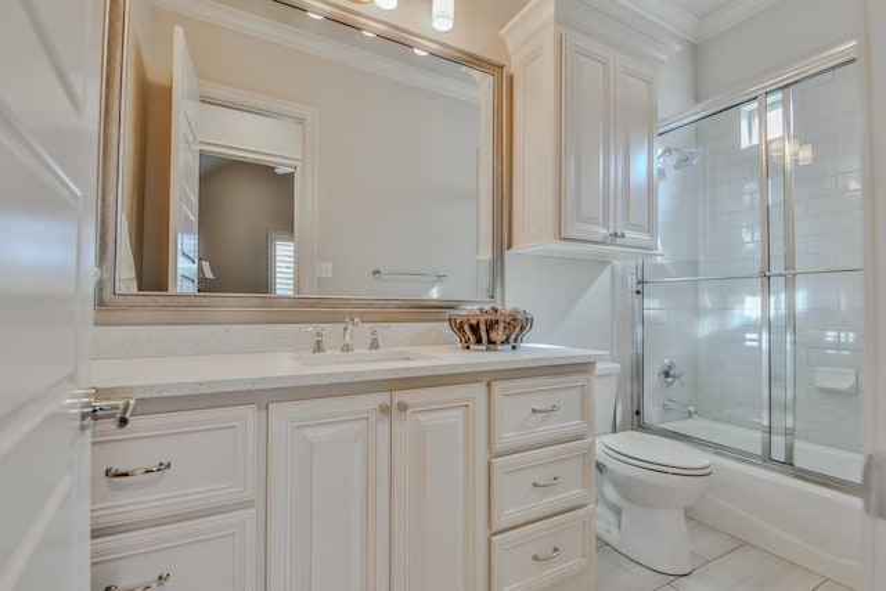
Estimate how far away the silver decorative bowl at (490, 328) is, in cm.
158.2
